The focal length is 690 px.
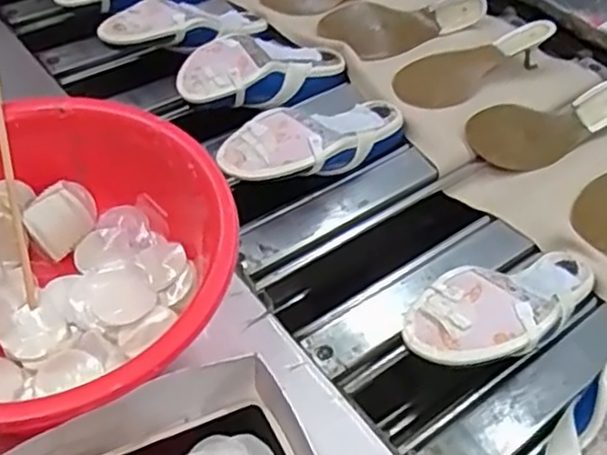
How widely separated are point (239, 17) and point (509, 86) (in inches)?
14.39

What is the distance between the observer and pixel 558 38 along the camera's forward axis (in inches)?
37.90

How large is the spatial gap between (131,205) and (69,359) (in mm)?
155

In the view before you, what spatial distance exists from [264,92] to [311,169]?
0.158m

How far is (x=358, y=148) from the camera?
0.723 metres

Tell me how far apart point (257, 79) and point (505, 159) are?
29.8 cm

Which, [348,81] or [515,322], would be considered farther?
[348,81]

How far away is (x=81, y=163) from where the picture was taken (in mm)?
606

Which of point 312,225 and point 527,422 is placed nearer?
point 527,422

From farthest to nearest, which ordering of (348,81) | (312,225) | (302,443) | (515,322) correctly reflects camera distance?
(348,81)
(312,225)
(515,322)
(302,443)

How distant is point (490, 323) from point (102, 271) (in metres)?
0.319

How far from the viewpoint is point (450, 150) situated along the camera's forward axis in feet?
2.551

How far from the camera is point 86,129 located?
0.591 m

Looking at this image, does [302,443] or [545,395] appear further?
[545,395]

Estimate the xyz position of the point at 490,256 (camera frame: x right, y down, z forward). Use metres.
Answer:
(0.186, 0.029, 0.692)

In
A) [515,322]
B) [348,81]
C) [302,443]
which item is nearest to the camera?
[302,443]

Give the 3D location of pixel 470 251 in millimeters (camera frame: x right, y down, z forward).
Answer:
(167, 24, 695)

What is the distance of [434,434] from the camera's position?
1.826 feet

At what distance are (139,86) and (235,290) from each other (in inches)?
15.14

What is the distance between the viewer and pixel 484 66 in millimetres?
890

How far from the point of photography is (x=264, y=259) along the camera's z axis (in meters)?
0.667

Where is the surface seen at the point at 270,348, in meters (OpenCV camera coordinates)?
(-0.026, 0.097, 0.560)

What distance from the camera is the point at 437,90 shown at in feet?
2.814
